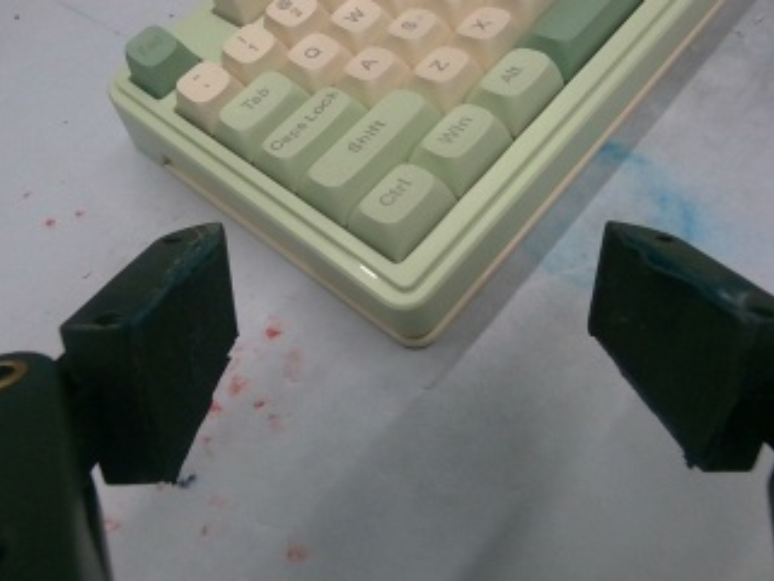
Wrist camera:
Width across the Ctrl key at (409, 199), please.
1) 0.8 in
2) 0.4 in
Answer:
1)
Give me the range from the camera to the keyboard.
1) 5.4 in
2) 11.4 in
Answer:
1)
